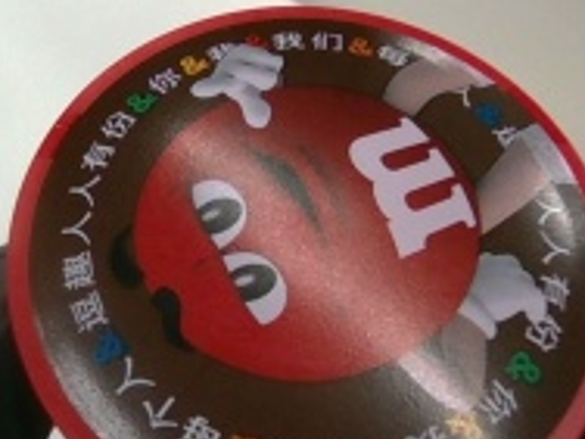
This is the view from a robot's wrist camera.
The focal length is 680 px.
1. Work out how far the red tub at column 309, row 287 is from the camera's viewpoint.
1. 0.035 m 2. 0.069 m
2
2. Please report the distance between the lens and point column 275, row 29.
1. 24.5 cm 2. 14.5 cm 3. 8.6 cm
3
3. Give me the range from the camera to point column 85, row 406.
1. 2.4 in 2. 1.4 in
1
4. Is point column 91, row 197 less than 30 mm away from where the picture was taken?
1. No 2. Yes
1
